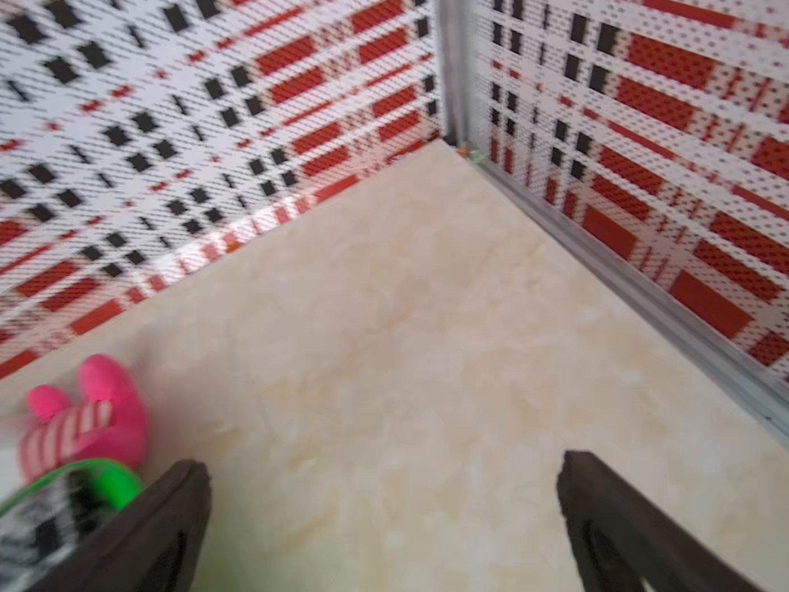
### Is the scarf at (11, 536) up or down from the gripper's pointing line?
down

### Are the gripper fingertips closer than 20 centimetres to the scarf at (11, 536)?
no

